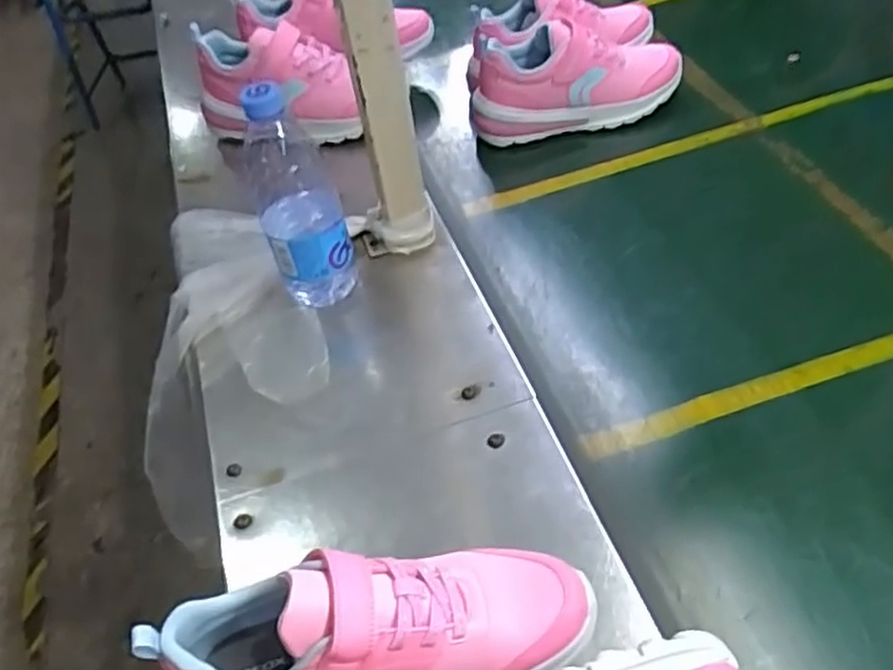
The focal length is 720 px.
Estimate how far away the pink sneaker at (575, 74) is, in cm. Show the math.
Opposite edges: (470, 94), (683, 58)
Real span across the view ≈ 26.4 cm
Apparent span = √((683 − 470)² + (94 − 58)²) = 216 px
Depth = focal length × real span ÷ apparent span = 720 × 26.4 ÷ 216 = 88.0 cm
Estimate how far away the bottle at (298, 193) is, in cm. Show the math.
Opposite edges: (255, 81), (329, 306)
Real span across the view ≈ 20.6 cm
Apparent span = √((329 − 255)² + (306 − 81)²) = 237 px
Depth = focal length × real span ÷ apparent span = 720 × 20.6 ÷ 237 = 62.6 cm
